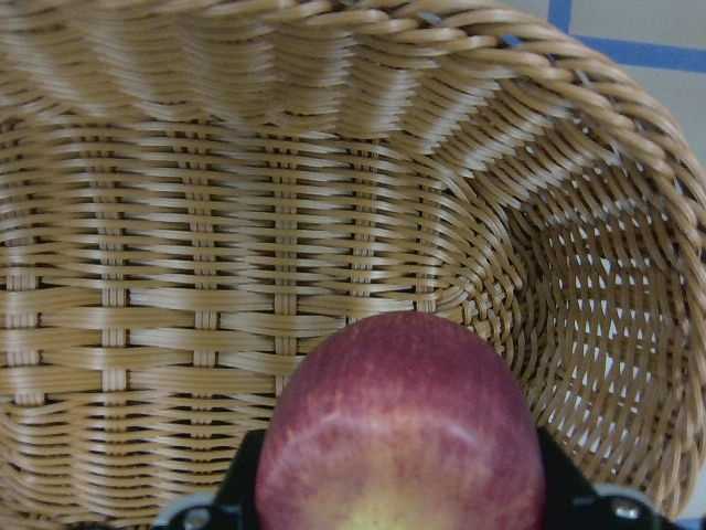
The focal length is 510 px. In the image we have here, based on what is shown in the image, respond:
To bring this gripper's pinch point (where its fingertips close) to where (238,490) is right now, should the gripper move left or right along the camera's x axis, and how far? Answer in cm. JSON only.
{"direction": "left", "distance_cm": 3.9}

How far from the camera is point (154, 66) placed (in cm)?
16.2

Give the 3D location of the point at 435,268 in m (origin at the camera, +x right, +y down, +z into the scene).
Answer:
(0.034, 0.002, 0.219)

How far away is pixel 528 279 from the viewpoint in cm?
23.0

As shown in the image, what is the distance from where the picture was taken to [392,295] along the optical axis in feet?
0.710

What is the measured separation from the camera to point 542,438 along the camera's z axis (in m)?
0.140

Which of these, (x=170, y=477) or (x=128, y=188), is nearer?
(x=128, y=188)

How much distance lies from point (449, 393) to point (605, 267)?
11.3 centimetres

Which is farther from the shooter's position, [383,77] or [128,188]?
[128,188]

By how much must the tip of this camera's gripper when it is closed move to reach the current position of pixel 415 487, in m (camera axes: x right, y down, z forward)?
(0.002, -0.006, -0.041)

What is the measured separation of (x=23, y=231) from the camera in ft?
0.621

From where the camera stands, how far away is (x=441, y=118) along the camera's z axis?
185 millimetres

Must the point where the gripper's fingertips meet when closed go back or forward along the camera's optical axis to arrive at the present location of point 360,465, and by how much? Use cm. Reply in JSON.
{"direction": "back", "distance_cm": 4.0}

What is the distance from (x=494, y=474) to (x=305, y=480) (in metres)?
0.045

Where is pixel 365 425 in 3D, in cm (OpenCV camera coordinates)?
(0.2, 3.8, 12.1)

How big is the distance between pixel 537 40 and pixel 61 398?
21.4 centimetres

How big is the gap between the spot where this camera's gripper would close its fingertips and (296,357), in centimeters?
6.6

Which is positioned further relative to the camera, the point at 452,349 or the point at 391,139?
the point at 391,139

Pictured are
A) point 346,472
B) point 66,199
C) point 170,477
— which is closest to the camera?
point 346,472

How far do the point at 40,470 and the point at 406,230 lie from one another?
0.580ft

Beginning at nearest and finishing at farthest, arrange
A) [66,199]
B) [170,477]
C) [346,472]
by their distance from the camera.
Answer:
[346,472], [66,199], [170,477]

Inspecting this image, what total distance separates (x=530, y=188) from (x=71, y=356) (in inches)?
7.60

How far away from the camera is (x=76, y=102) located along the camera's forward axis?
17.6cm

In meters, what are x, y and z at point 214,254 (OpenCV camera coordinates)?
(-0.055, -0.004, 0.201)

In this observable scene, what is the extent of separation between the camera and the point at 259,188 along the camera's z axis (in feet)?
0.657

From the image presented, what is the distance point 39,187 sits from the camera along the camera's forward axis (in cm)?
18.7
